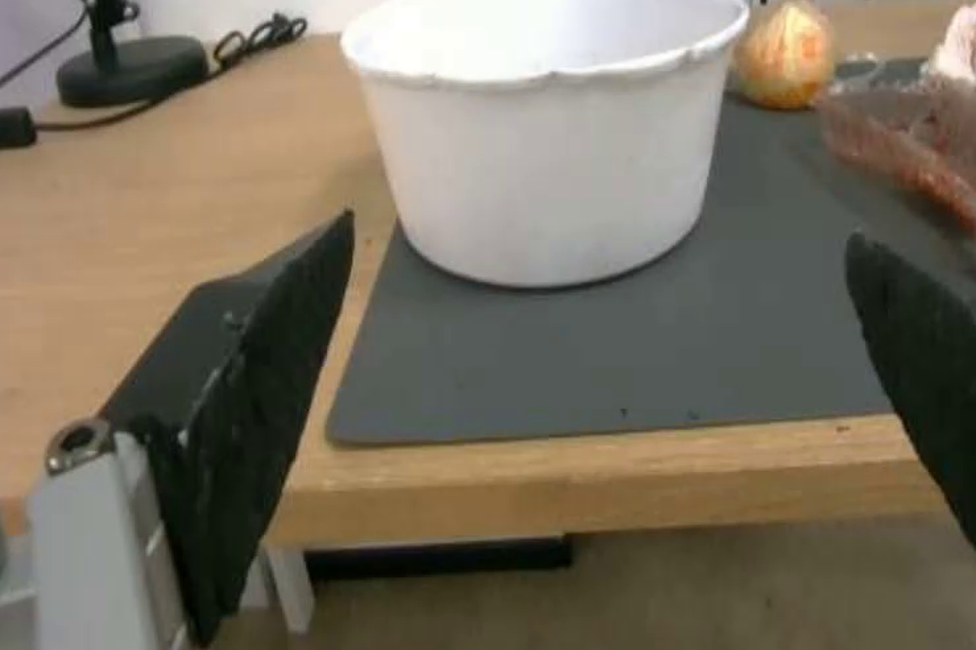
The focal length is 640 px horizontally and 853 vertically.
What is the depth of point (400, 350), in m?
0.305
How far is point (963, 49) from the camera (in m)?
0.547
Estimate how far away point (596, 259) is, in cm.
32.6
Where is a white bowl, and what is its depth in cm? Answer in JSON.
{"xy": [546, 103], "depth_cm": 28.2}
